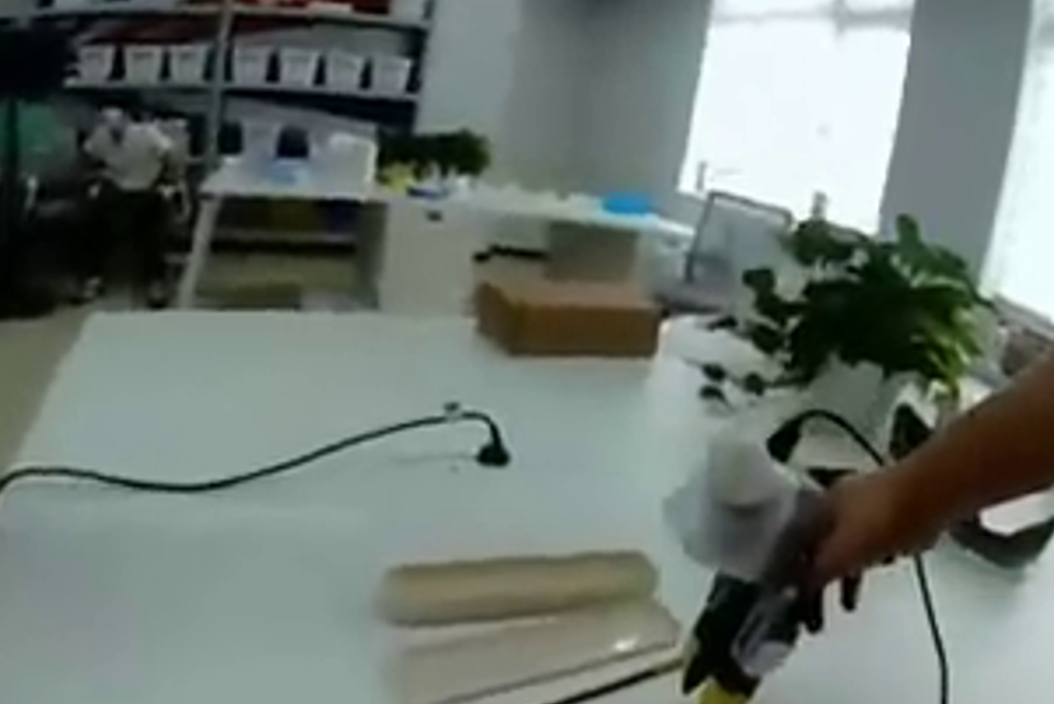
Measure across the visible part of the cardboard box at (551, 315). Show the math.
Actual size ~ 32.7 cm
Edge pixels: (477, 315), (660, 315)
Apparent size = 660 - 477 = 183 px
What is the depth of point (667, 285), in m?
3.95
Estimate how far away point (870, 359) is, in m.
1.07
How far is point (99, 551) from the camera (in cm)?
56.1
